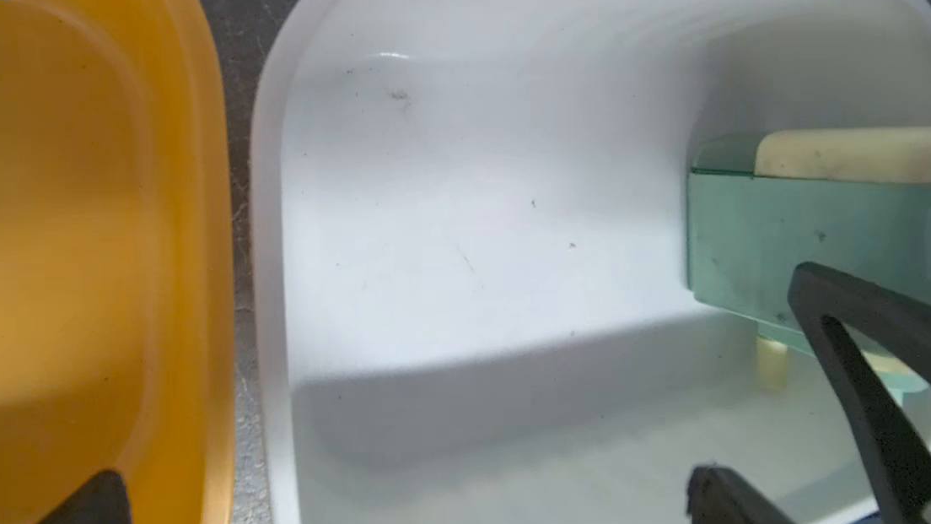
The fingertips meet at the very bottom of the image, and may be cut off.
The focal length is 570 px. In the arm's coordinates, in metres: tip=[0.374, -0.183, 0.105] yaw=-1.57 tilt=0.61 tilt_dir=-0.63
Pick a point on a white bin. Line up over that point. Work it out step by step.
White bin: at (505, 380)
Where the gripper would land: (295, 366)
Error right in the image ~ 0.076 m
Error up in the image ~ -0.012 m
Image right, in the arm's axes = (cos(yaw), sin(yaw)) = (cos(-1.57), sin(-1.57)) = (0.001, -1.000)
Image up, in the arm's axes = (-sin(yaw), cos(yaw)) = (1.000, 0.001)
Move = error right * image right + error up * image up = 0.076 * (0.001, -1.000) + (-0.012) * (1.000, 0.001) = (-0.012, -0.076) m
Target = tip + move = (0.374, -0.183) + (-0.012, -0.076) = (0.362, -0.259) m
Length of the move = sqrt((-0.012)**2 + (-0.076)**2) = 0.077 m
Lined up before moving (within 0.02 m)? 0.077 >= 0.02, so no
